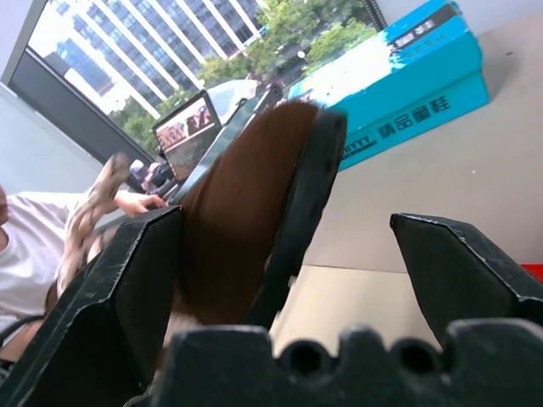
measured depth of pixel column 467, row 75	34.1cm.
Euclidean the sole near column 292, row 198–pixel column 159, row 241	3.5cm.
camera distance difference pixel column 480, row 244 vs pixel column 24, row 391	2.3cm.
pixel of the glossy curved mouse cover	Glossy curved mouse cover not found.
